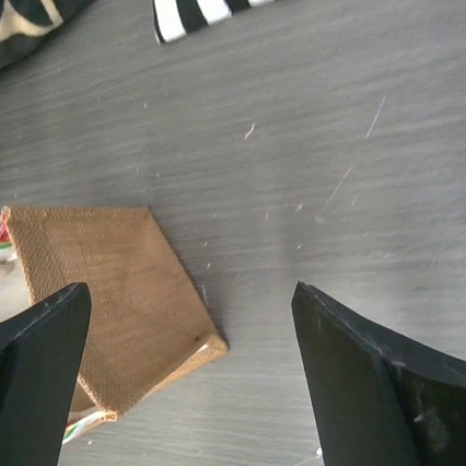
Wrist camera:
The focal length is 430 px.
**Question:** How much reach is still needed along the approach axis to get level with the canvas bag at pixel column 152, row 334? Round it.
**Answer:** Still 5 centimetres.

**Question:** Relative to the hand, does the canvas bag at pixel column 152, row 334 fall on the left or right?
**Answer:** Left, I think.

